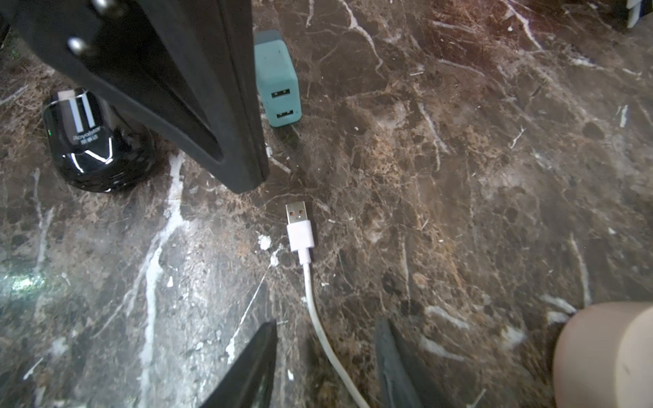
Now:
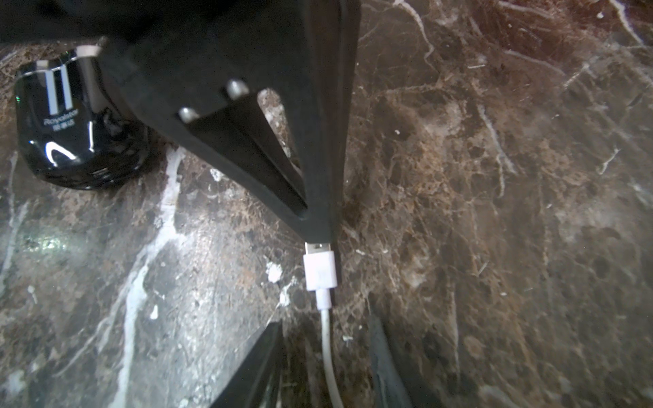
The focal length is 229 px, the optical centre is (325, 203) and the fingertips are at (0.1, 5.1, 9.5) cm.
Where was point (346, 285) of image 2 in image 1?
[322, 246]
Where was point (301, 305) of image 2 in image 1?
[288, 264]
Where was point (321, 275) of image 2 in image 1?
[301, 237]
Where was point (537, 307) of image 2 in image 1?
[466, 247]
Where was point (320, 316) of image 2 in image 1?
[303, 270]
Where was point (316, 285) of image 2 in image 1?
[298, 246]
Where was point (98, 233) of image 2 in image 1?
[117, 226]
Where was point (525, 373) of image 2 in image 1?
[458, 294]
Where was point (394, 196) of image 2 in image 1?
[355, 177]
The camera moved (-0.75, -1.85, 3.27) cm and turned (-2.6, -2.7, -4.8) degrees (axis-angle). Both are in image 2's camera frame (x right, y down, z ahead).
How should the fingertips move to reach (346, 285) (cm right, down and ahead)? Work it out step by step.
In image 1: (322, 246)
Lens distortion: small
Corrected for the turn = (322, 246) rotated by (2.6, 2.7, 4.8) degrees = (330, 235)
Disparity in y = 235 − 285 = -50 px
Pixels from centre = 235 − 203 = 32 px
Depth = (focal length × move down − pixels from centre × move ahead) ÷ disparity = (229 × (-1.85) − 32 × 3.27) ÷ (-50) = (-423.65 − 104.64) ÷ (-50) = -528.29 ÷ (-50) = 10.6 cm
Right of the camera ≈ 1.0 cm
Down from the camera ≈ 3.6 cm
Offset = (right, down, depth) − fingertips = (1.0, 3.6, 10.6) − (0.1, 5.1, 9.5) = (0.9, -1.5, 1.1) cm
Would the fingertips close on that exact spot? no
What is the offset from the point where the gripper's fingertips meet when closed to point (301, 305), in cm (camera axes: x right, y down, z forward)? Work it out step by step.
In image 1: (288, 264)
Lens distortion: small
Corrected for the turn = (288, 264) rotated by (2.6, 2.7, 4.8) degrees = (295, 250)
Disparity in y = 250 − 305 = -55 px
Pixels from centre = 250 − 203 = 47 px
Depth = (focal length × move down − pixels from centre × move ahead) ÷ disparity = (229 × (-1.85) − 47 × 3.27) ÷ (-55) = (-423.65 − 153.69) ÷ (-55) = -577.34 ÷ (-55) = 10.5 cm
Right of the camera ≈ -1.1 cm
Down from the camera ≈ 4.4 cm
Offset = (right, down, depth) − fingertips = (-1.1, 4.4, 10.5) − (0.1, 5.1, 9.5) = (-1.2, -0.7, 1.0) cm
Would the fingertips close on that exact spot? maybe
